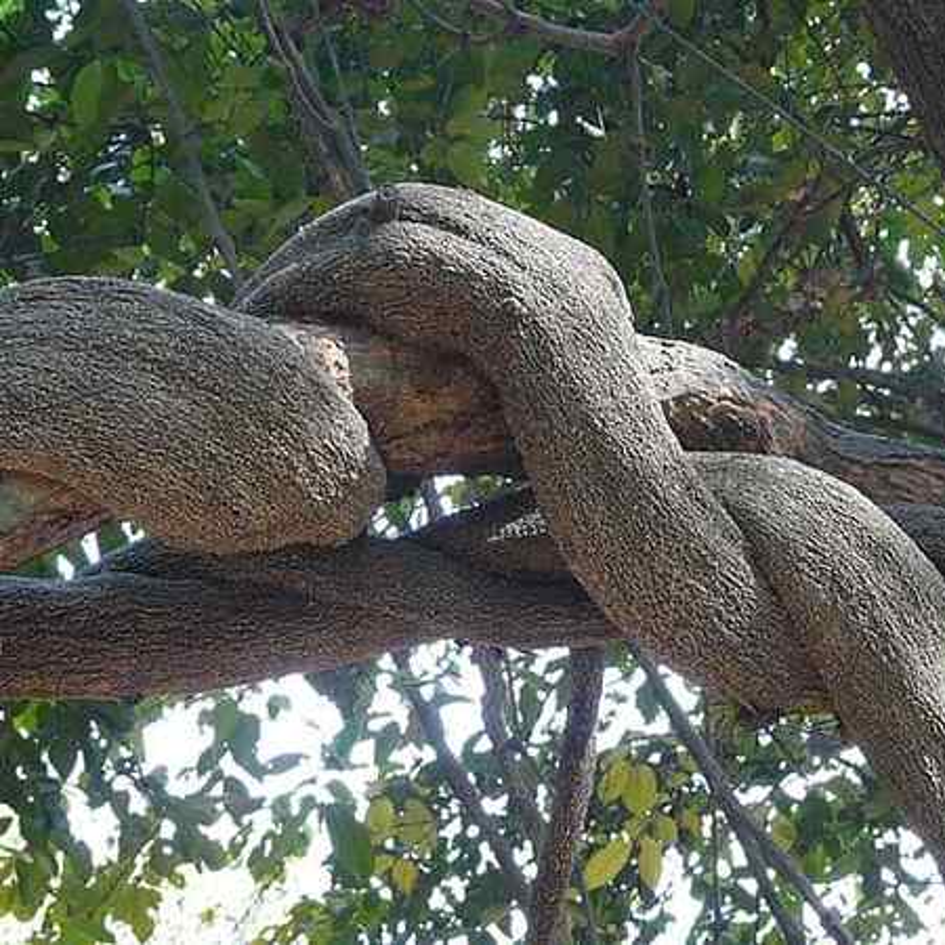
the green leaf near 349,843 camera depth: 2.63 m.
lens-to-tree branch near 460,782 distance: 2.55 m.
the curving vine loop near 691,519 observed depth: 1.96 m.
